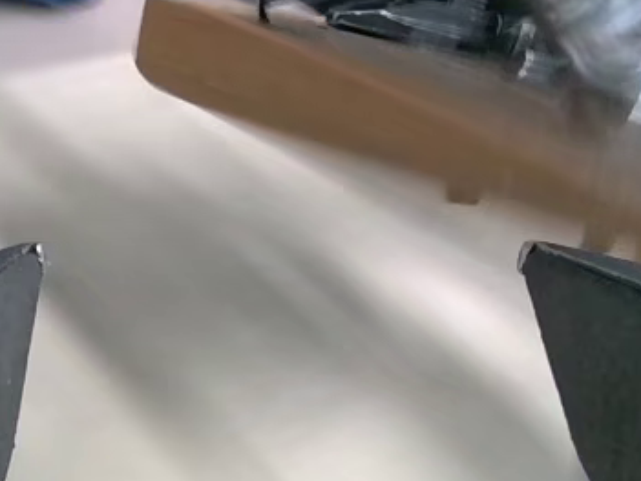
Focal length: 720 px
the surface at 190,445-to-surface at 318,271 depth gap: 123 mm
